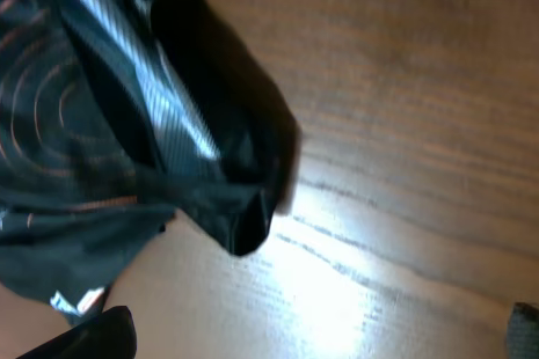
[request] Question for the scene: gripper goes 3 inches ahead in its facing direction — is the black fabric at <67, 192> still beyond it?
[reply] Yes.
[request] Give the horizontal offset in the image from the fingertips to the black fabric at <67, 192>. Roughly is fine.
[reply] Close to 13 centimeters left.
